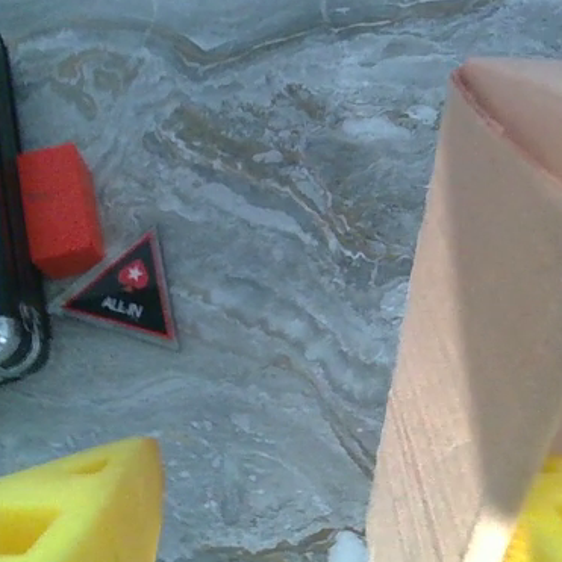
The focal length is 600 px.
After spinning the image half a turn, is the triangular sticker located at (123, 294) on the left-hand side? No.
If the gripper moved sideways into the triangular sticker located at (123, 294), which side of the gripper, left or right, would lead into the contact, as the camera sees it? Left.
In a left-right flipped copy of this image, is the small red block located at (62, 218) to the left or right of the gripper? Right.
